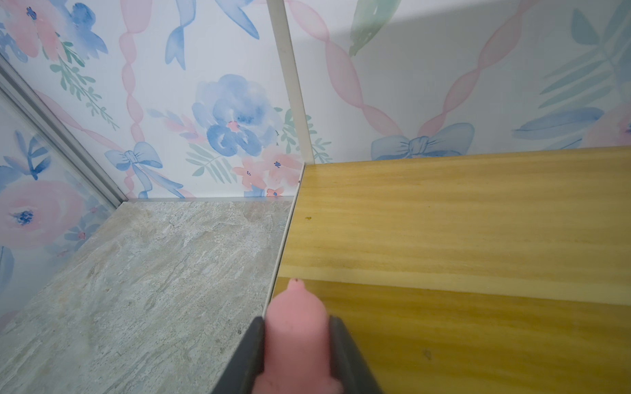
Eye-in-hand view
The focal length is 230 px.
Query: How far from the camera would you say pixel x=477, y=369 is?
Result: ~10.7 cm
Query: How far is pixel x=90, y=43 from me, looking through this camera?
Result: ~32.9 cm
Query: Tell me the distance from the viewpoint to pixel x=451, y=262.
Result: ~14.2 cm
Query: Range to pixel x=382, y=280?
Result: ~14.0 cm
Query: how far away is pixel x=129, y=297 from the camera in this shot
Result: ~34.1 cm
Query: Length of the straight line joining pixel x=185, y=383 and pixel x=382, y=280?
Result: ~27.0 cm
